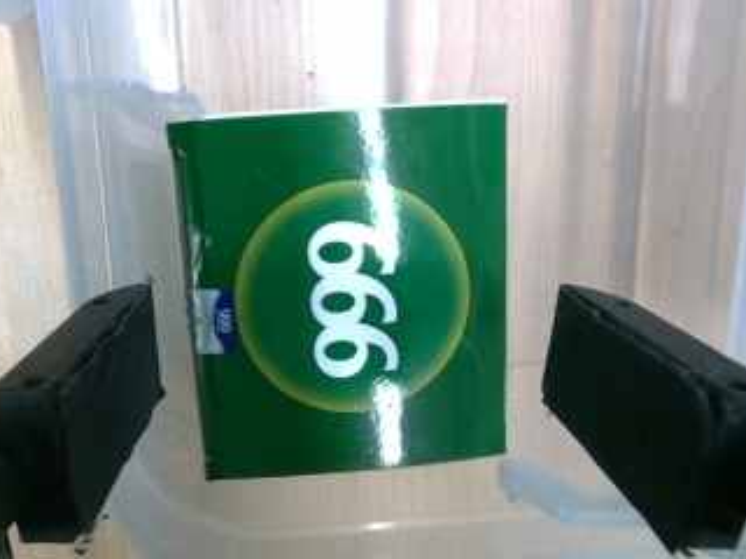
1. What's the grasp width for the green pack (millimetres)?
71 mm
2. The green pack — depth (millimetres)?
113 mm
